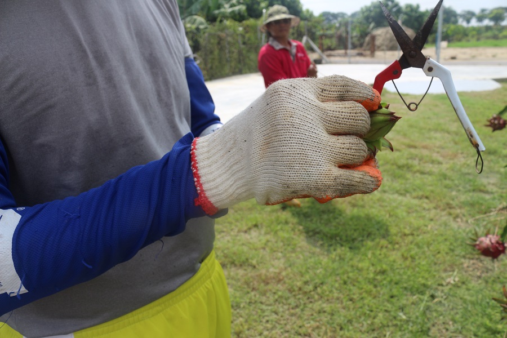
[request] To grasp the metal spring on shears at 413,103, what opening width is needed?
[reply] ~3.8 centimetres
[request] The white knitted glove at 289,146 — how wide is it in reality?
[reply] ~9.6 centimetres
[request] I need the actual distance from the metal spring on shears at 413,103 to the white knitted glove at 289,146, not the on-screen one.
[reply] ~17.7 centimetres
